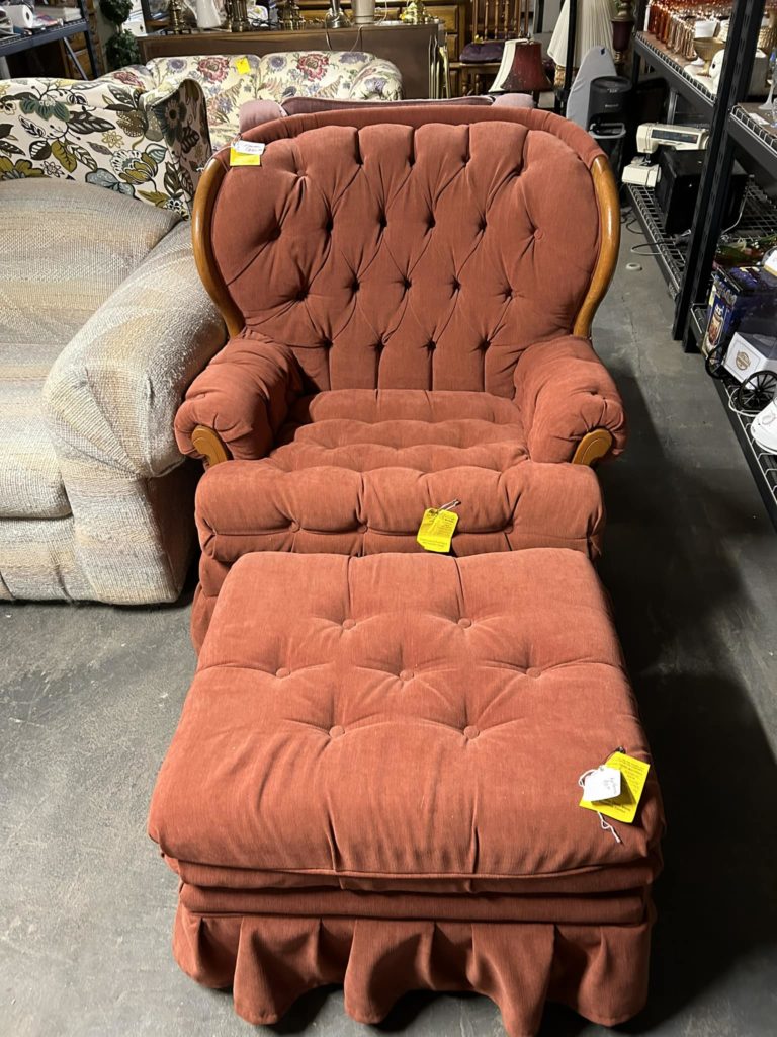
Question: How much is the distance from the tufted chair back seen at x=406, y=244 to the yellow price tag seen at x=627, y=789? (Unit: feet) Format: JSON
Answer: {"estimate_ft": 4}

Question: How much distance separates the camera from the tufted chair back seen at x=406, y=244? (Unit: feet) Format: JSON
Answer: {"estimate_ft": 7}

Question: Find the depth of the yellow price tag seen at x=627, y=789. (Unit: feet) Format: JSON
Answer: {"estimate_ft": 5}

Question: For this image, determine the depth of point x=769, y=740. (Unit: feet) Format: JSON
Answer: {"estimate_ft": 6}

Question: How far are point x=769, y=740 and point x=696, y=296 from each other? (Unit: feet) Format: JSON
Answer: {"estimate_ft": 5}

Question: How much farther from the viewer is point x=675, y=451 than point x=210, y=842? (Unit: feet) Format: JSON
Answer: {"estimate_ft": 4}

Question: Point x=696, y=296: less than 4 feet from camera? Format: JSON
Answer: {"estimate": false}

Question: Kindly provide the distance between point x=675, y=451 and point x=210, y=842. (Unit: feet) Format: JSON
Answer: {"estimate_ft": 5}

